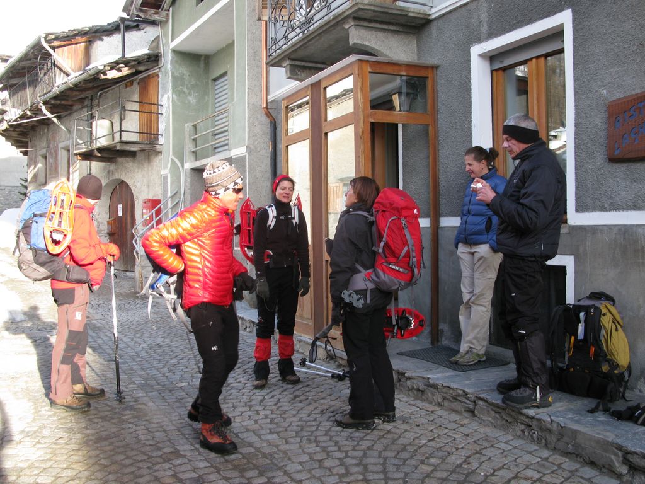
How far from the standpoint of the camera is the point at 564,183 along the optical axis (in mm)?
3984

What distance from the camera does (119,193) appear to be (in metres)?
18.4

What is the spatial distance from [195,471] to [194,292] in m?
1.13

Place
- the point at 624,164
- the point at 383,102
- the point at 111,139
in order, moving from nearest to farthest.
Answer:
the point at 624,164, the point at 383,102, the point at 111,139

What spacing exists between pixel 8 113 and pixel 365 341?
25.8 metres

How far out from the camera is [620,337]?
4027 mm

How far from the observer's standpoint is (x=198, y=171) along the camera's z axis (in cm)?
1403

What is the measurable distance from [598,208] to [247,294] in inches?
261

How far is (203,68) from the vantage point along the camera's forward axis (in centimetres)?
1447

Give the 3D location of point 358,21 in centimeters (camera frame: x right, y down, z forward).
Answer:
(39, -243, 643)

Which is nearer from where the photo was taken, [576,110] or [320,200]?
[576,110]

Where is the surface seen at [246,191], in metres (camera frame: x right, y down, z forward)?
(-1.32, -0.88, 10.20)

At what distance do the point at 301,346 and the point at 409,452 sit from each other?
3.36m

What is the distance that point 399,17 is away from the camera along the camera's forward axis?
6.33 m

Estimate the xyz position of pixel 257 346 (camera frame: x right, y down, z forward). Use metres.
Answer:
(-0.62, 1.00, 5.61)

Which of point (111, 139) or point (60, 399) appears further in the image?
point (111, 139)

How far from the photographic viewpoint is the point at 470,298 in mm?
5480

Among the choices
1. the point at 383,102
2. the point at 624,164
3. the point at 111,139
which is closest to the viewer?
the point at 624,164

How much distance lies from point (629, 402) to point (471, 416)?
1115mm

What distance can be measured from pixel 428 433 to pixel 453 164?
118 inches

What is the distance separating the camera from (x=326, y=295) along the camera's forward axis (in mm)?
6859

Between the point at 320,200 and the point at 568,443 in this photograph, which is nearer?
the point at 568,443

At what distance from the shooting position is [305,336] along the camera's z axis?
288 inches
